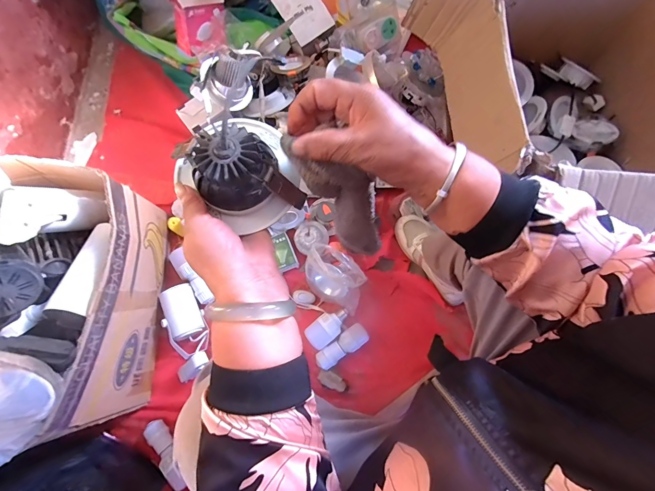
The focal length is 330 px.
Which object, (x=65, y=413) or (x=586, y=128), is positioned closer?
(x=65, y=413)

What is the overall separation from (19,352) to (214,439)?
392mm

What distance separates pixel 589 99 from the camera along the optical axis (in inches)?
32.90

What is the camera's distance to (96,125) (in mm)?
925

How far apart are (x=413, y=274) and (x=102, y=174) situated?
2.206 ft

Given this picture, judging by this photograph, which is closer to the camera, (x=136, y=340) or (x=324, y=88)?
(x=324, y=88)

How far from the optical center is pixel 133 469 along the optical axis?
0.681 meters

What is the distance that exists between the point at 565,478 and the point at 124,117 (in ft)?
3.696

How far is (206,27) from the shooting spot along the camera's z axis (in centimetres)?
76.3

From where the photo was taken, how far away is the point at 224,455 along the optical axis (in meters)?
0.245

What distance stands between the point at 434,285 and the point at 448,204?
55.8 centimetres

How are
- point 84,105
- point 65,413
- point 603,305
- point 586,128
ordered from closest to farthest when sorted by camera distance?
point 603,305 < point 65,413 < point 586,128 < point 84,105

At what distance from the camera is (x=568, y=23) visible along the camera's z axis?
77.9 centimetres

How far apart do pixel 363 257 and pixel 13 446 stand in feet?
2.185

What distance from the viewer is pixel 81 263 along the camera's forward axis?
57.2cm

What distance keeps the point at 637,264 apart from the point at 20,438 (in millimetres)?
718

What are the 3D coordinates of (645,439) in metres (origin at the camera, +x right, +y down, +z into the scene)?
(0.159, 0.097, 0.166)

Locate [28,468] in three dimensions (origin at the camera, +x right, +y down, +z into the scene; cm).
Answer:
(-52.0, 38.7, 57.6)

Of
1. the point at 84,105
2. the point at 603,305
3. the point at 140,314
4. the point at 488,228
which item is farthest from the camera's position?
the point at 84,105

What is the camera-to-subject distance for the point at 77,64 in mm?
891

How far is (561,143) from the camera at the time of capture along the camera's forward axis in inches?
32.03

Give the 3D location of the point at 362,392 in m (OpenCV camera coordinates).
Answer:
(0.079, 0.334, 0.752)

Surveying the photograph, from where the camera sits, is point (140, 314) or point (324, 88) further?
point (140, 314)
